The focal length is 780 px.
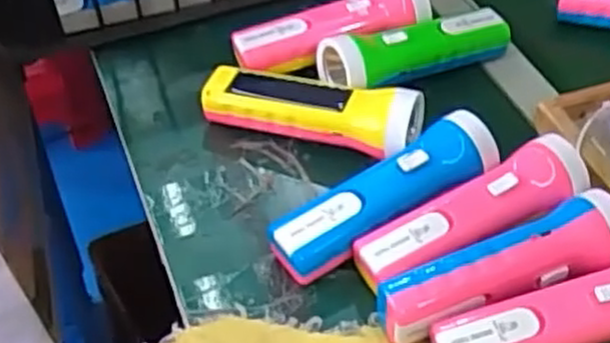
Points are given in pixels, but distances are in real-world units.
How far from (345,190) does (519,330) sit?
5.84 inches

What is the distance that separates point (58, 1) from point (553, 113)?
40.4 cm

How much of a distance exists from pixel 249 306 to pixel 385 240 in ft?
0.316

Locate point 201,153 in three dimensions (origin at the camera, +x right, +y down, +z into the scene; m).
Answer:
(-0.076, -0.013, 0.591)

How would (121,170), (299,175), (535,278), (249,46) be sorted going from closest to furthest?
(535,278), (299,175), (249,46), (121,170)

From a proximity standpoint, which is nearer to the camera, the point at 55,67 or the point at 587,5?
the point at 587,5

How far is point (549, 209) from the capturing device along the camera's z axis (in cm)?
48.5

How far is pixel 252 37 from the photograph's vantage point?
2.063ft

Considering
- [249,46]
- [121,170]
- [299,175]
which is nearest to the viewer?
[299,175]

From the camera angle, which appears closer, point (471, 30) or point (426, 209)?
point (426, 209)

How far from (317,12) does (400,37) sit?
0.078m

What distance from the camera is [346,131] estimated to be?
0.561 m

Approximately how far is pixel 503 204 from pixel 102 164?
1041 mm

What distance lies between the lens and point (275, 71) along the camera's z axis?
2.064 ft

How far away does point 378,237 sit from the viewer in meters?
0.486

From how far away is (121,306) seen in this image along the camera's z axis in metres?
1.055

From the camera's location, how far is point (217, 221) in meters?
0.546

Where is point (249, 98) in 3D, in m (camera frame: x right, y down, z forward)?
(-0.040, -0.053, 0.578)

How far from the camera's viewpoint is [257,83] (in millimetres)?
601

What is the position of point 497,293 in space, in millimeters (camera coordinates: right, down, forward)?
(115, 73, 454)

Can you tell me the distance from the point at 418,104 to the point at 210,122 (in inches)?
6.38

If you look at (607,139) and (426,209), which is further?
(607,139)

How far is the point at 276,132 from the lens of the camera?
1.911 feet
